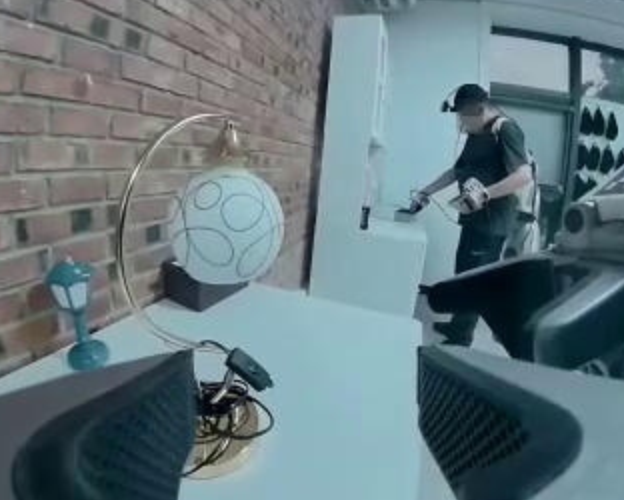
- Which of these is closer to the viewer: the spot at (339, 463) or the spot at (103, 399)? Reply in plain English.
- That's the spot at (103, 399).
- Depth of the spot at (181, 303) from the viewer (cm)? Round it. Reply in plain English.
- That's 69 cm.
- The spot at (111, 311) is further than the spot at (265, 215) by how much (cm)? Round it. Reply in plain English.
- Depth difference is 26 cm.
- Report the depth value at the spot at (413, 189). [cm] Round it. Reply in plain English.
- It's roughly 244 cm from the lens.
